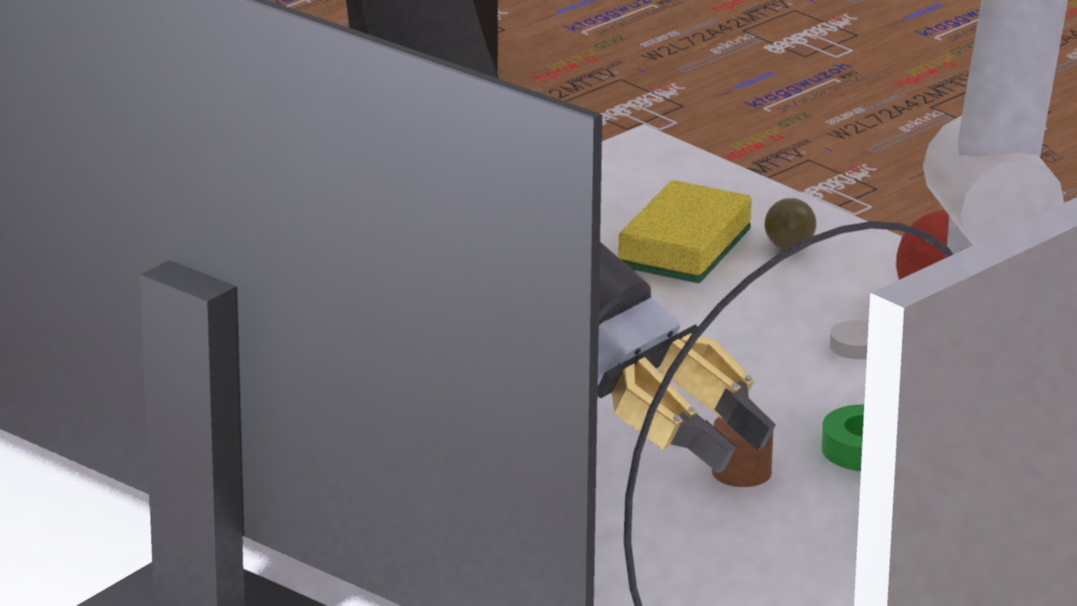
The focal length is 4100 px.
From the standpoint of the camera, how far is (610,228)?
3159mm

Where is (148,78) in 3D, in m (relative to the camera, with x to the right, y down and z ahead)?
(-0.232, -0.134, 2.439)

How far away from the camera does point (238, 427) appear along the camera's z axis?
2498 millimetres

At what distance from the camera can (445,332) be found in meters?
2.355

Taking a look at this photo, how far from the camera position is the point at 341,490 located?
96.93 inches

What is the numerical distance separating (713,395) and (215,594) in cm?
34.5

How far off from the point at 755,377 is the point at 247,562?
43.6cm

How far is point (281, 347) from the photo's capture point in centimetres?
245.0

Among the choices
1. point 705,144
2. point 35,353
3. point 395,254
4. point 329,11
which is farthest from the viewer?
point 329,11

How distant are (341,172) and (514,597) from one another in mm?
270

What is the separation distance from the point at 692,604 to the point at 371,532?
297 millimetres

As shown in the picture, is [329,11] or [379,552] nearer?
[379,552]

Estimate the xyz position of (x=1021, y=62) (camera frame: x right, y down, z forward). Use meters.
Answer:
(0.325, -0.162, 2.757)

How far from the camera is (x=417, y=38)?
2.774 meters

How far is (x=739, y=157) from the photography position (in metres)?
4.719

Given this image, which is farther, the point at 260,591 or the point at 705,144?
the point at 705,144

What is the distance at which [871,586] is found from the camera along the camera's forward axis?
1.936m
